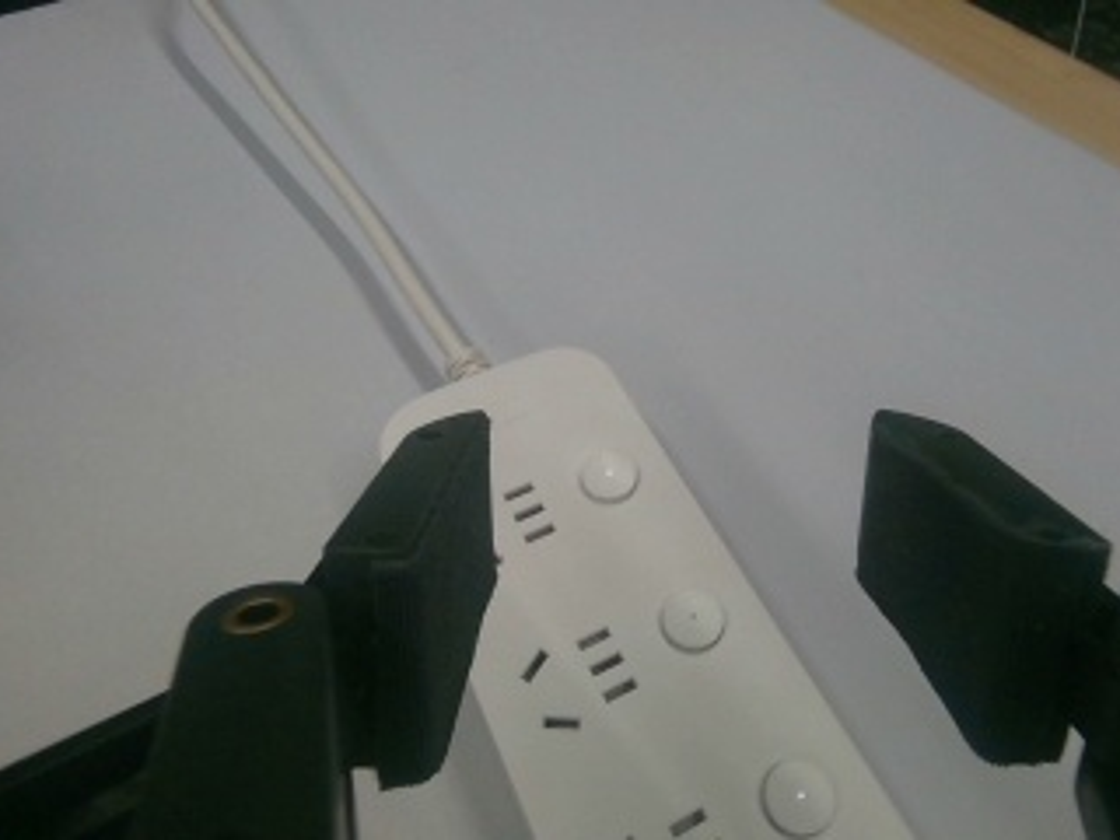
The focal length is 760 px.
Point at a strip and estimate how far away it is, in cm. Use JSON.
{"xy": [645, 645], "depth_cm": 17.0}
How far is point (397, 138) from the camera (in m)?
0.319
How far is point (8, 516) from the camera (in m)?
0.219
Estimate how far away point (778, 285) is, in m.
0.276
